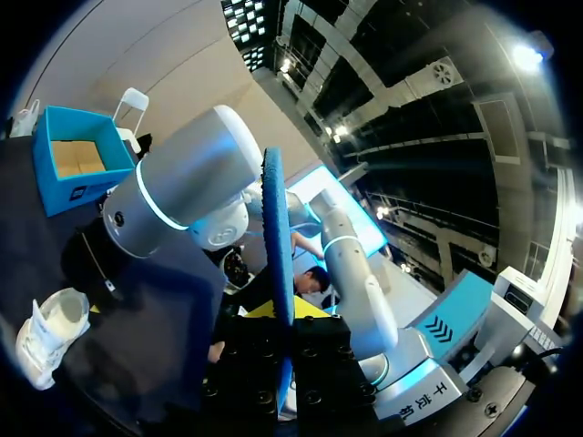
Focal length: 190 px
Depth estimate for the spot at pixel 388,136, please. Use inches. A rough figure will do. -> That's 210 in.
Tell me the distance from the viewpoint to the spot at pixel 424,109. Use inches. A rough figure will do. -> The depth is 141 in.
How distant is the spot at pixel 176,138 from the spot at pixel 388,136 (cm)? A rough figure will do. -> They're about 681 cm apart.
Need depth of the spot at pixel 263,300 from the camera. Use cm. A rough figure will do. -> Close to 126 cm.
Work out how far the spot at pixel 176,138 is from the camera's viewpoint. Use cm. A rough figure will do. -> Close to 15 cm.
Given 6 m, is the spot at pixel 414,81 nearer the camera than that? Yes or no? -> yes
